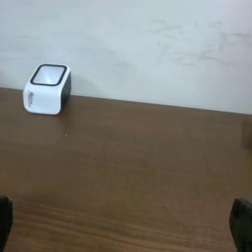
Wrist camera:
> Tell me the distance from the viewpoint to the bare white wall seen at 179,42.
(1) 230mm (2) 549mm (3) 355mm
2
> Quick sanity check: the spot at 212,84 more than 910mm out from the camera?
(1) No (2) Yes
1
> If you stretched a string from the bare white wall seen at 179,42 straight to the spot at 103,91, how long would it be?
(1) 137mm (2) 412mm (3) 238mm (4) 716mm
3
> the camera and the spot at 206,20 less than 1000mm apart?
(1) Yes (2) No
1
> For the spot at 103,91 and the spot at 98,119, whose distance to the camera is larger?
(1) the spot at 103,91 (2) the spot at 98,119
1
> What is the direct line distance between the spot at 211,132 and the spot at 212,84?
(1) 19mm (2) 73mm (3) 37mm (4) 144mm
4
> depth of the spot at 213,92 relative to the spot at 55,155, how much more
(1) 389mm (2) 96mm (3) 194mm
3
